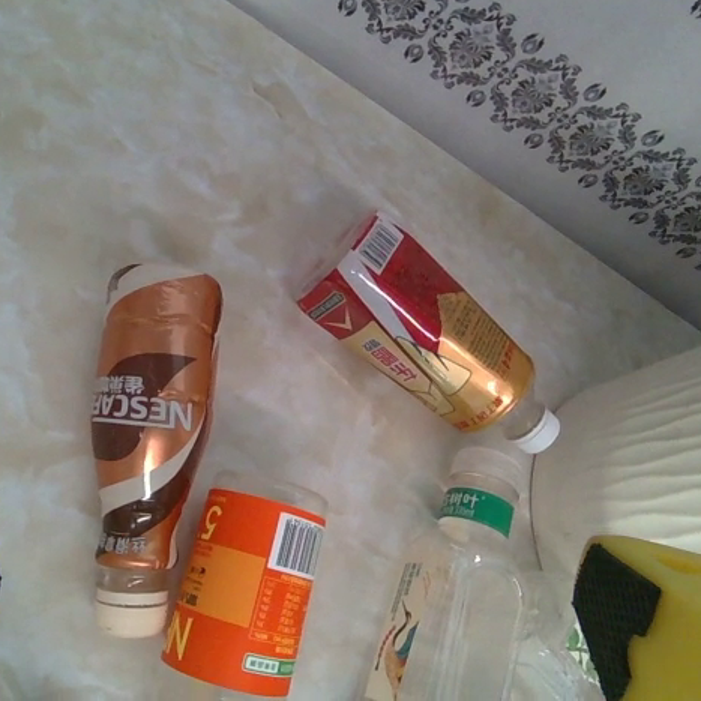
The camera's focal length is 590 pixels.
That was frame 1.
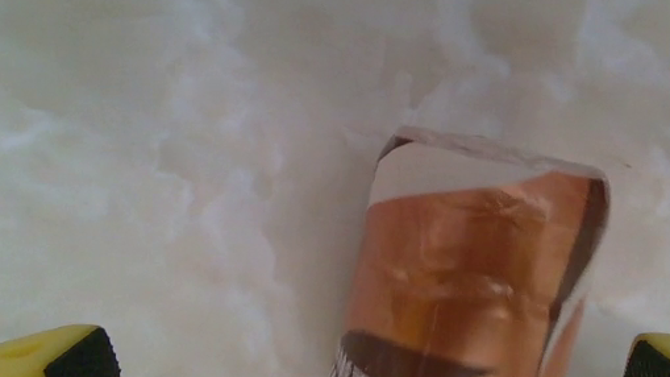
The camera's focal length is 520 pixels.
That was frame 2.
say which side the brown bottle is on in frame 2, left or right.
right
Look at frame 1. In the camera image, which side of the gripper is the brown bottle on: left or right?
left
